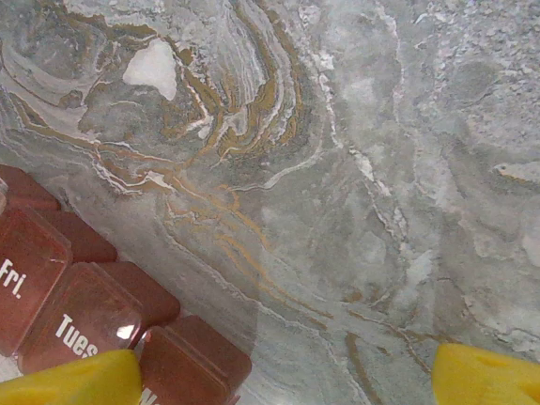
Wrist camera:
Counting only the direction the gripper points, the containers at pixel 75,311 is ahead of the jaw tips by 1.1 cm.
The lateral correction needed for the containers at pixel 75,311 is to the left.
